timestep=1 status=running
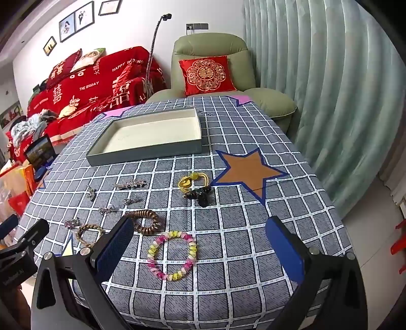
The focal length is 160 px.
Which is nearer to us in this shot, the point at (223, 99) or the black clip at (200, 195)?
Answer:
The black clip at (200, 195).
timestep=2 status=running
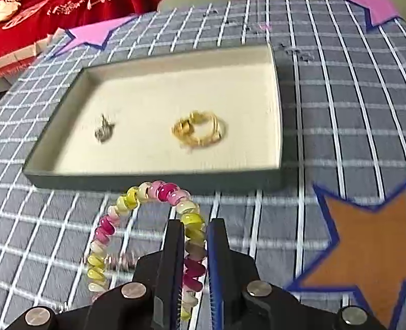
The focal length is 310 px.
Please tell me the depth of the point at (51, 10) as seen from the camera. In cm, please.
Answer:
110.6 cm.
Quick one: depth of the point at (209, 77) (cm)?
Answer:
41.5 cm.
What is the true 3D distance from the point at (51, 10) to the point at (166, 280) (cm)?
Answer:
139.0 cm.
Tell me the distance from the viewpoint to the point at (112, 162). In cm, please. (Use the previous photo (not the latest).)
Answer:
33.5 cm.
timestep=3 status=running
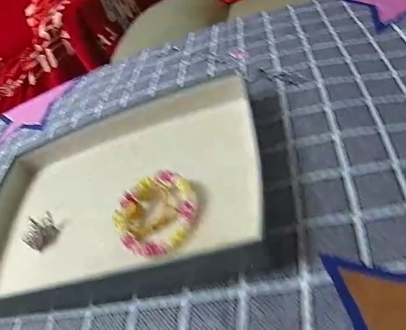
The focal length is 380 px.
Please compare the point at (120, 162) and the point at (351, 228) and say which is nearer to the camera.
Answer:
The point at (351, 228).
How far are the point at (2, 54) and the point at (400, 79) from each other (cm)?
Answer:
173.3 cm.
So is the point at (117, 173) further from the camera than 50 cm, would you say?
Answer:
No.
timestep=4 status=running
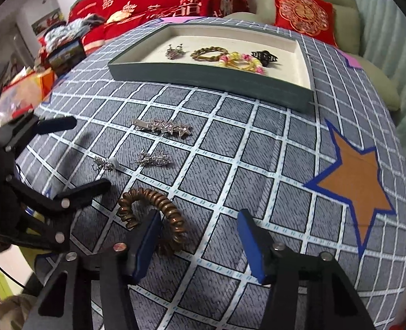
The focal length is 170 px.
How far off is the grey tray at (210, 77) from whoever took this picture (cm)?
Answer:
18.5 cm.
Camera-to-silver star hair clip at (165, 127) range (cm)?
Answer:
16.9 cm.
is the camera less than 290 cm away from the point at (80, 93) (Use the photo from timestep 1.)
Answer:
Yes.
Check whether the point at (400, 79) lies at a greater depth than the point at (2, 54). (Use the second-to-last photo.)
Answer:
No.
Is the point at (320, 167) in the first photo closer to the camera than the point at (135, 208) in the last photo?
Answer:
No.
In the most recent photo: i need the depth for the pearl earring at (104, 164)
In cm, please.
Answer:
15.6 cm.
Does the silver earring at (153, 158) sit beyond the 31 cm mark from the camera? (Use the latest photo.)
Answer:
No.
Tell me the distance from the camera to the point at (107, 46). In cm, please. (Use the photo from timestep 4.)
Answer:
35.8 cm.
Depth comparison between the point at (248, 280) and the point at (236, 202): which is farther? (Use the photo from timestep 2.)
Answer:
The point at (236, 202).
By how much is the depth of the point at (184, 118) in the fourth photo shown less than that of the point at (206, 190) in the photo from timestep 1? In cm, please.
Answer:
7.8 cm.
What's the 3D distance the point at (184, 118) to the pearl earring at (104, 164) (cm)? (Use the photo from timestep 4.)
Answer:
9.6 cm.
